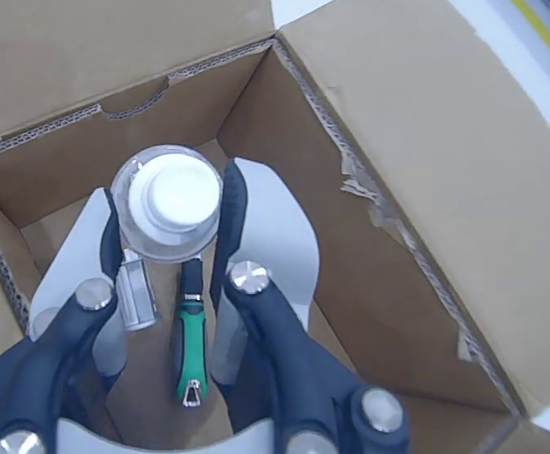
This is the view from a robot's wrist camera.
How far from the camera would you say the point at (x=481, y=422) is, in centimetres?

29.5

I need the actual distance from the point at (x=253, y=40) to the point at (x=264, y=227), not the on-screen one. Answer in centimetres.

20.6

What's the as-the-crow-flies distance from the point at (x=355, y=134) to the point at (x=481, y=422), in centimetres?

20.0

Pick the farther one: the point at (x=173, y=11) or the point at (x=264, y=227).

point at (x=173, y=11)

